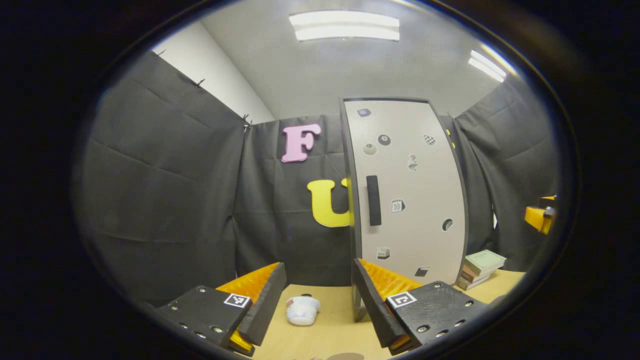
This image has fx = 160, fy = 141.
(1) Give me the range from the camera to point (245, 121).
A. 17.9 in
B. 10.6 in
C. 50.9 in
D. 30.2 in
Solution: C
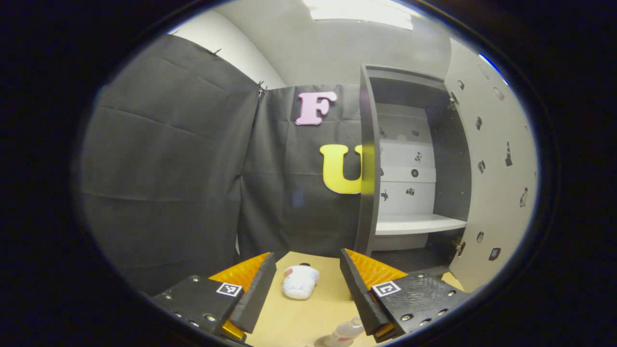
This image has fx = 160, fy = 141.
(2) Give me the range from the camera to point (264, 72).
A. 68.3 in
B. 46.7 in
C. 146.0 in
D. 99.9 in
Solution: A
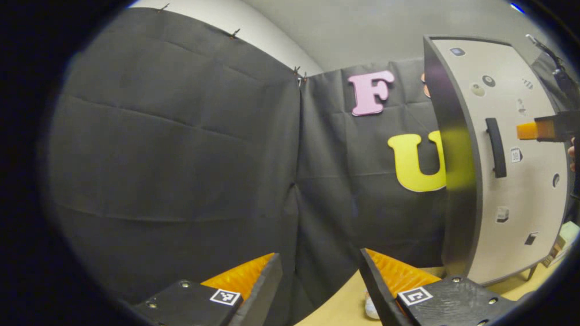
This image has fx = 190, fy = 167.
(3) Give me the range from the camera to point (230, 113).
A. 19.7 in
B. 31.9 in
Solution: B
